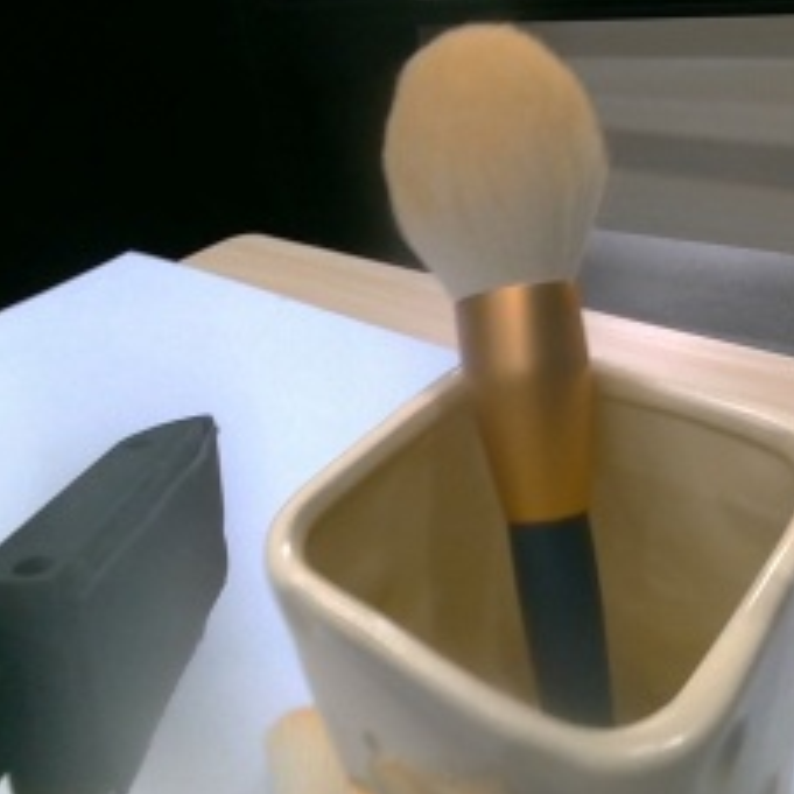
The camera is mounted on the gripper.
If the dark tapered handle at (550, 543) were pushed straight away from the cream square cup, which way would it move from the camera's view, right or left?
Right
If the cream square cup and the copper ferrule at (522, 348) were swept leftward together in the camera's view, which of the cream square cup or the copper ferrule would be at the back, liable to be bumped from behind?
The copper ferrule
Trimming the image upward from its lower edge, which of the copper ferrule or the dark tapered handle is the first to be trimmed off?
The dark tapered handle
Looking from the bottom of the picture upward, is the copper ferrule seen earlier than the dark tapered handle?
No
